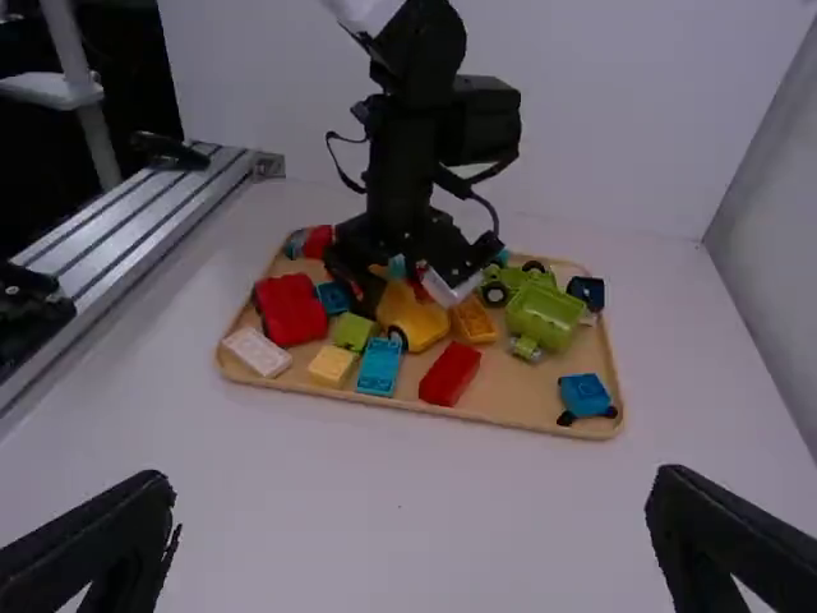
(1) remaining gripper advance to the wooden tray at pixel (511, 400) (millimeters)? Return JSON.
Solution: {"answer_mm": 306}
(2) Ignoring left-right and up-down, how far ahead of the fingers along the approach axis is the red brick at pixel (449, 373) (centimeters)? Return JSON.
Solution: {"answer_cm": 30.8}
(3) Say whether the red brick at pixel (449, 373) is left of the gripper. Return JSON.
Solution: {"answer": false}
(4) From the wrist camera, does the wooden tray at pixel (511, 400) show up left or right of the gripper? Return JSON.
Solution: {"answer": "right"}
